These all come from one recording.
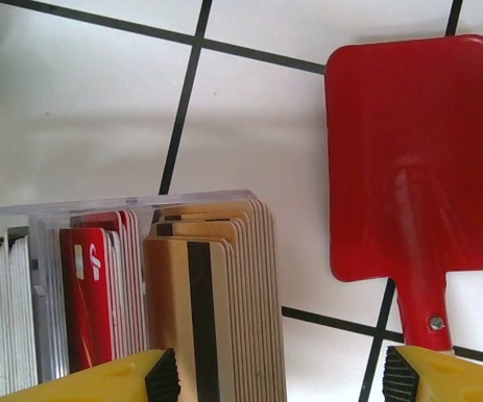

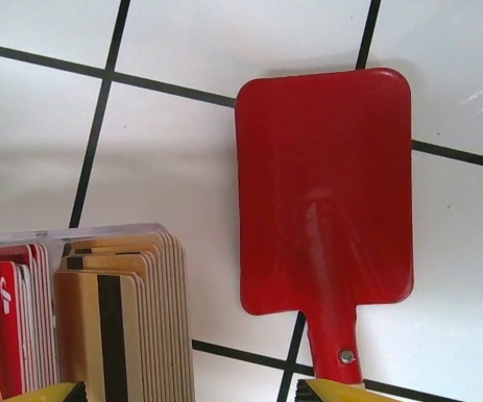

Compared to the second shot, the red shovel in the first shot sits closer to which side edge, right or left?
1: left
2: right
2

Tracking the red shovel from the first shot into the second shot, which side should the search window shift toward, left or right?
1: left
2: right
1

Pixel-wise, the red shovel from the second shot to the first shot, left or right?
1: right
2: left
1

